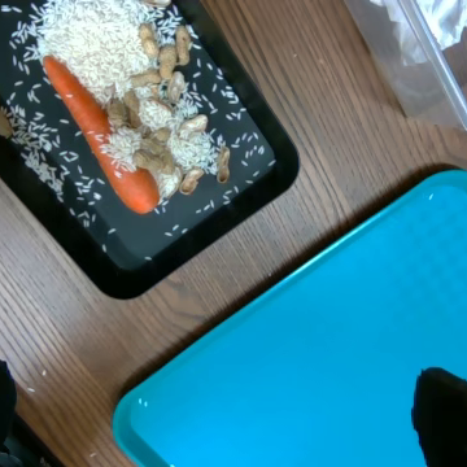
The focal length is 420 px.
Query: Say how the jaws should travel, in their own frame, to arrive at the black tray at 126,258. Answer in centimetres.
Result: It's 7.7 centimetres to the left, 10.7 centimetres down and 24.8 centimetres forward in the gripper's frame.
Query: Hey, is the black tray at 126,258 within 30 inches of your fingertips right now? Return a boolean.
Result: True
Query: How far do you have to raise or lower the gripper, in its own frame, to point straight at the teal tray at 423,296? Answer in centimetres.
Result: The TCP, moving up or down in the tool frame to center on the teal tray at 423,296, needs to go 15.6 centimetres down.
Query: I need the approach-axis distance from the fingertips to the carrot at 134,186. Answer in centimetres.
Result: The carrot at 134,186 is 23.6 centimetres ahead.
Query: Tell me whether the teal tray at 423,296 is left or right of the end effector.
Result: Right!
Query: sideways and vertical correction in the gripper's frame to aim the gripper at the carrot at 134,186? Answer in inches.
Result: The sideways and vertical offset from the gripper's axis to the carrot at 134,186 is 2.4 inches to the left and 1.4 inches down.
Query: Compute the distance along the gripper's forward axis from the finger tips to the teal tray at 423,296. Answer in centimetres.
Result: 26.3 centimetres along the approach axis.
